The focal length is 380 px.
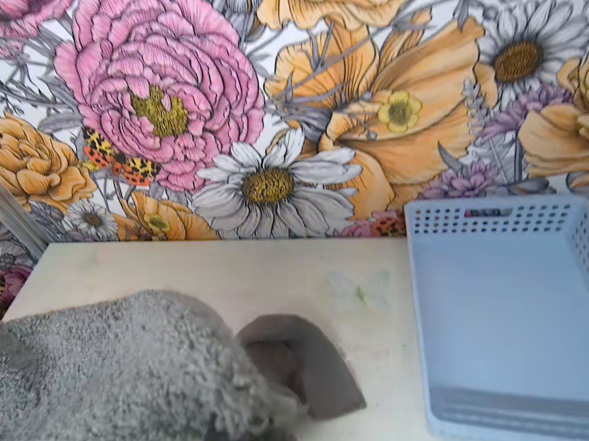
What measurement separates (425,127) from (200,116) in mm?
351

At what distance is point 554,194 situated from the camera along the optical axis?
2.158ft

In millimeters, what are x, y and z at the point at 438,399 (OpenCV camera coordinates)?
(191, 229, 554)

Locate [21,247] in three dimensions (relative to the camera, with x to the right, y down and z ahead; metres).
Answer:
(-0.687, 0.063, 0.859)

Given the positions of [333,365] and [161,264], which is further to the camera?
[161,264]

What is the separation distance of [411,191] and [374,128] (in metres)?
0.14

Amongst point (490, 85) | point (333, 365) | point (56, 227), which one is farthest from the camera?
point (56, 227)

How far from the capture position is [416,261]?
694 millimetres

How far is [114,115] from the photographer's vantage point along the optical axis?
62.3 centimetres

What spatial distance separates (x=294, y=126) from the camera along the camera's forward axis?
60.8cm

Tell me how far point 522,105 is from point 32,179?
908 millimetres

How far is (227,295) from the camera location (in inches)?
28.14

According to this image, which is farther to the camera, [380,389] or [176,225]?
[176,225]

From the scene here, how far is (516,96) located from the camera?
1.797 feet

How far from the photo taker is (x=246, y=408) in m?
0.09

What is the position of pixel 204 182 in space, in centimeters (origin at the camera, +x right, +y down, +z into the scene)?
(-17.9, -6.8, 71.4)

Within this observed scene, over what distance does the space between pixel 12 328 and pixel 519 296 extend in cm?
66.6

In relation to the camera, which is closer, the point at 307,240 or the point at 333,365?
the point at 333,365

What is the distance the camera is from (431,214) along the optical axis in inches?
26.88

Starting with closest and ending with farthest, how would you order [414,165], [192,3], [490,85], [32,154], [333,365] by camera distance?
1. [192,3]
2. [490,85]
3. [333,365]
4. [414,165]
5. [32,154]

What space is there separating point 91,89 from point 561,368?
79.5 centimetres

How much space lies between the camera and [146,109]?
0.61 metres

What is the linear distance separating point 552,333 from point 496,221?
0.568 ft
